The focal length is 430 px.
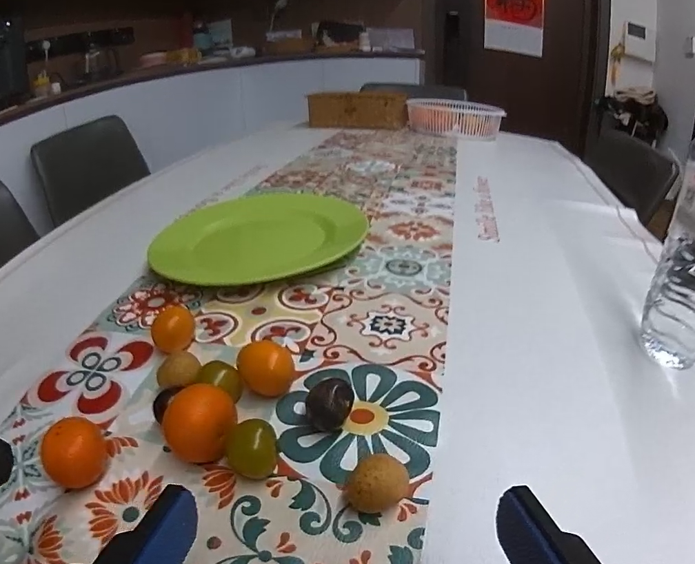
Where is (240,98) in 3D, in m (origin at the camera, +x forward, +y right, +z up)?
(1.989, -0.528, 0.961)

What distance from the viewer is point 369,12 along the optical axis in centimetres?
193.9

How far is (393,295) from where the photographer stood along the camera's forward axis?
337mm

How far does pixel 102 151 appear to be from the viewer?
1.08m

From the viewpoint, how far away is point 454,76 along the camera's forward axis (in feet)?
7.18

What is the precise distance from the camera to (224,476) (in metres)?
0.19

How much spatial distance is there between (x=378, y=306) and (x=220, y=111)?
1.82 metres

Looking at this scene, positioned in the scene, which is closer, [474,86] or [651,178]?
[651,178]

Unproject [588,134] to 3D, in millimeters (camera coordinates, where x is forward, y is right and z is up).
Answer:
(2022, 1322, 895)

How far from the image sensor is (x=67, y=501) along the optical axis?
0.555 feet

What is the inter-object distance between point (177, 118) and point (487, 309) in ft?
5.26

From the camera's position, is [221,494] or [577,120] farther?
[577,120]

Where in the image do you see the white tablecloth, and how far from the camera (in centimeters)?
(581,335), 29.3 centimeters

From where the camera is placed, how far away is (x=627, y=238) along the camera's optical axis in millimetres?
481

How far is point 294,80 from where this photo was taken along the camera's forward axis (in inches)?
77.16

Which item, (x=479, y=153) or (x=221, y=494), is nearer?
(x=221, y=494)

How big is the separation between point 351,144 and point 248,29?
176.8cm

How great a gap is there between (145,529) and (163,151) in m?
1.64
